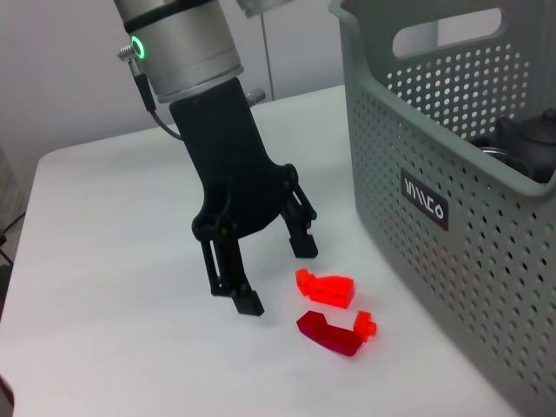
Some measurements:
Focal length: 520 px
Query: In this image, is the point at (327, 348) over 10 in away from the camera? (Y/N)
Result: Y
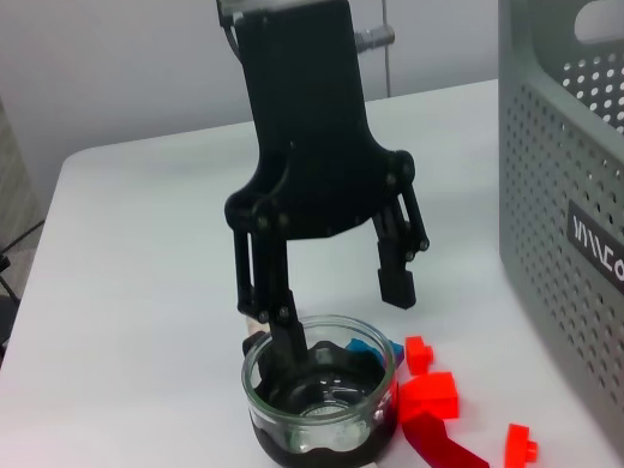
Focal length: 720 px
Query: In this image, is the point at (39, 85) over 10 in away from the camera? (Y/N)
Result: Y
